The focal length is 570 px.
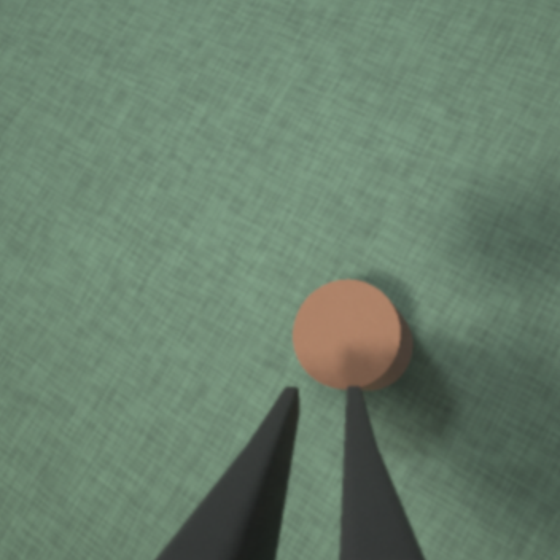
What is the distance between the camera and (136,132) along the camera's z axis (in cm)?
35.3

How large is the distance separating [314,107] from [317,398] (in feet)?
0.52

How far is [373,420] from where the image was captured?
0.28 m

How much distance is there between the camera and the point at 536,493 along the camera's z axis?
9.66 inches

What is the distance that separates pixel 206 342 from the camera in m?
0.31

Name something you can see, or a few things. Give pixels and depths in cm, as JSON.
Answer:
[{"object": "cylinder", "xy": [352, 336], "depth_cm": 23.4}]

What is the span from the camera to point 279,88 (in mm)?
329

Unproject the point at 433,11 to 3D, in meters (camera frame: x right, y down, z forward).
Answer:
(0.085, -0.148, 0.308)

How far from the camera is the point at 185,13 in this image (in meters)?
0.36

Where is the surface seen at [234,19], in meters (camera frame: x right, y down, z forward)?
(-0.026, -0.156, 0.348)

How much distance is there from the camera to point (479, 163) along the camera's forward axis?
0.28 m

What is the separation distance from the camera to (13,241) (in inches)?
14.38
